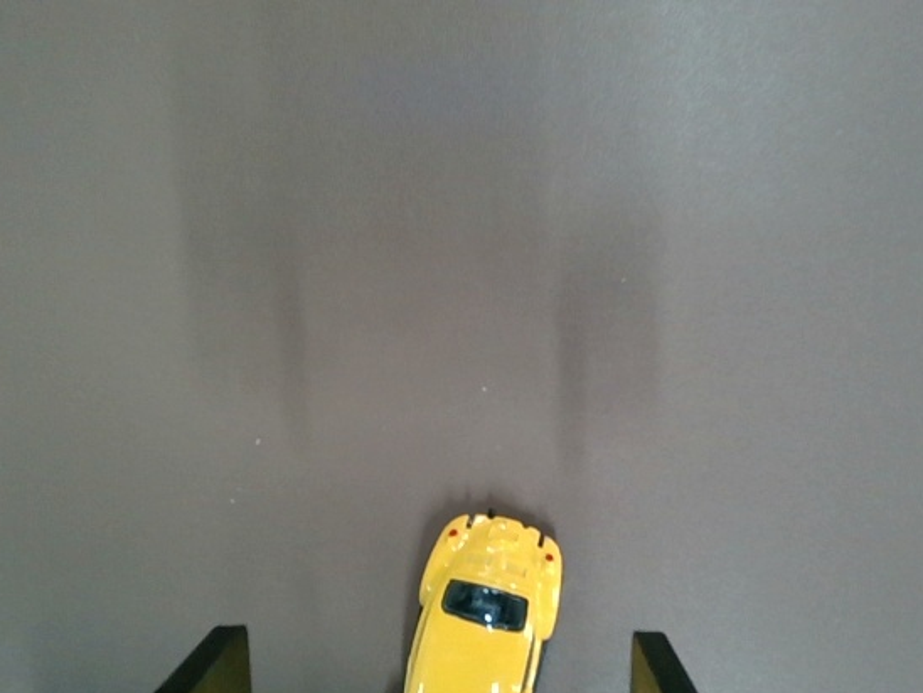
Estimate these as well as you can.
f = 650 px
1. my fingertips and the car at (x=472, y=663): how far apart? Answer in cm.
4.5 cm
